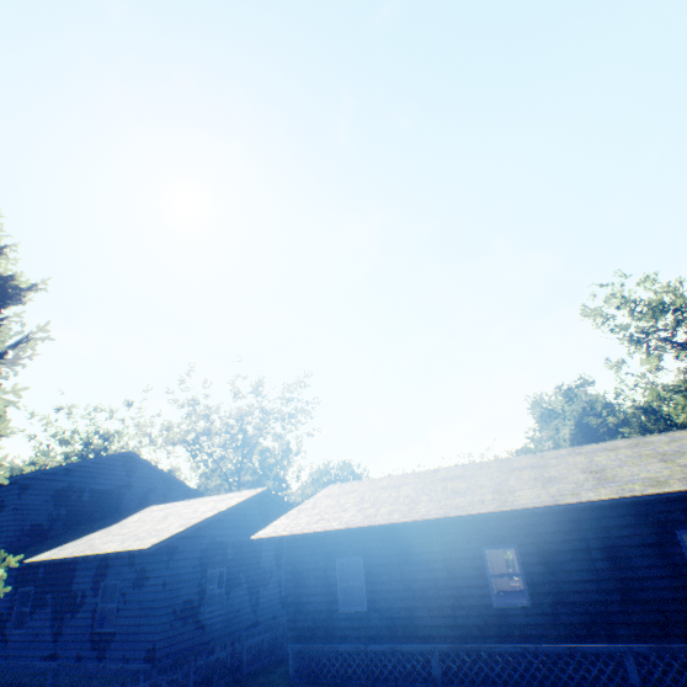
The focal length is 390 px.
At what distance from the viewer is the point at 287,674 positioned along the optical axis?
13567mm

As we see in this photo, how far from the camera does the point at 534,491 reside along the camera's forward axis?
11516 mm

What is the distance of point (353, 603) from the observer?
17406 millimetres

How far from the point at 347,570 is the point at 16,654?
13.2 metres

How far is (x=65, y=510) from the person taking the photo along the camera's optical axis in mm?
20434

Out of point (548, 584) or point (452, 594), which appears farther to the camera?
point (452, 594)

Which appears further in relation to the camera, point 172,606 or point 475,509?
point 172,606

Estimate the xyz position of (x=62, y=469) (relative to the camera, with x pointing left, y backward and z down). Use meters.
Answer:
(14.75, -20.86, 6.75)

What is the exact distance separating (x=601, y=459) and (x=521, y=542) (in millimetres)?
4505

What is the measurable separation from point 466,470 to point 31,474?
20381mm

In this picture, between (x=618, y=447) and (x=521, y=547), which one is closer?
(x=521, y=547)

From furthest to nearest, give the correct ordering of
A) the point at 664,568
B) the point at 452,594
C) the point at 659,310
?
the point at 659,310 > the point at 452,594 > the point at 664,568

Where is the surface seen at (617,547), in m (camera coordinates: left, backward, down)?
(-7.45, -10.27, 5.58)

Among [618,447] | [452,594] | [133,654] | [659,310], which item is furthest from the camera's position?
[659,310]

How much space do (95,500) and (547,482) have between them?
22848 millimetres

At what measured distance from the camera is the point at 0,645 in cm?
1558

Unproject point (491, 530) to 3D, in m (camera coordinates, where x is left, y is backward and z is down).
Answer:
(-4.58, -11.74, 5.78)

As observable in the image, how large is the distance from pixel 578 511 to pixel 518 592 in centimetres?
1084

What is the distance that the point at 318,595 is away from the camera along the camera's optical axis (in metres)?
13.3

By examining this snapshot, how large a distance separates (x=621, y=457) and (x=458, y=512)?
20.8 feet

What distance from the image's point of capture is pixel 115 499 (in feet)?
75.0

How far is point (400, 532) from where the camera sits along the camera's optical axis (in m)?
12.9

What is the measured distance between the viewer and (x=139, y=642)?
506 inches
